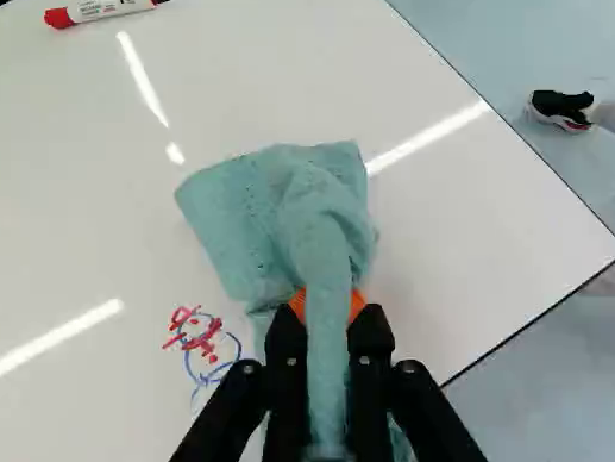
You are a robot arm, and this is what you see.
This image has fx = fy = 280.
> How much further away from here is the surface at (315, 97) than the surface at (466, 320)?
79 mm
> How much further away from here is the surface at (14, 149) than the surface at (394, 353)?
91 mm
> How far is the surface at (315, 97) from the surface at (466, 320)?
231 mm
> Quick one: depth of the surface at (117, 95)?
293 mm
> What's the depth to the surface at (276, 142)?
259 mm
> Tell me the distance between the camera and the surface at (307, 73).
283 mm
